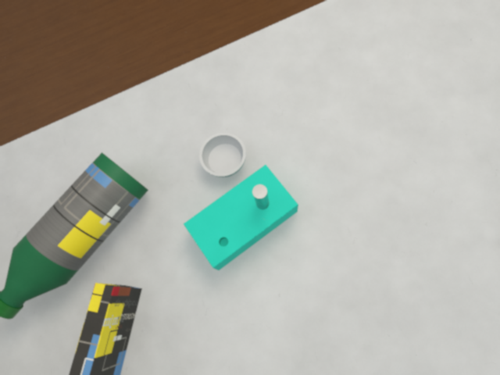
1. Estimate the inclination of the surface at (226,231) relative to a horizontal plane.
0 degrees.
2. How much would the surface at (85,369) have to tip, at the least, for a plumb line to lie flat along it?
90 degrees.
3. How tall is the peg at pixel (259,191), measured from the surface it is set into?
45 millimeters.
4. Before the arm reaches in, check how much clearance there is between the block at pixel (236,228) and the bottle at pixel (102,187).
62 millimeters.
